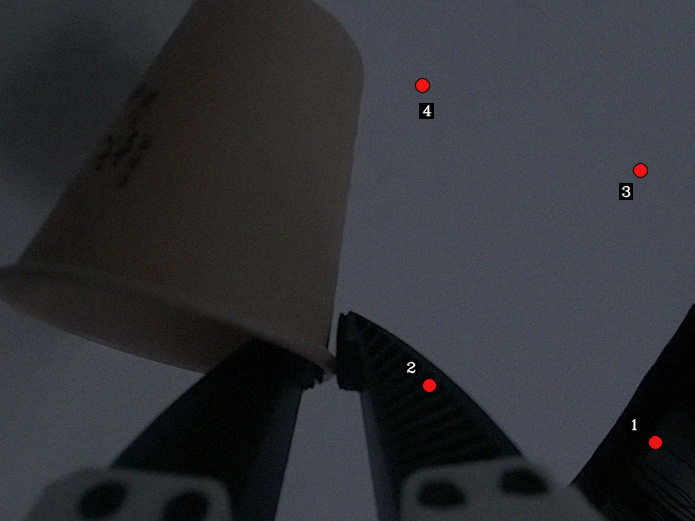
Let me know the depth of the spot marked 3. About 0.311 metres.
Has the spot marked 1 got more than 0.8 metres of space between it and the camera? Yes.
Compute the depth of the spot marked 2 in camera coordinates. About 0.103 metres.
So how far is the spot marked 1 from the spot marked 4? About 1.935 metres.
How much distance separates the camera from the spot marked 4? About 0.215 metres.
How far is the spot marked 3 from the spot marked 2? About 0.275 metres.
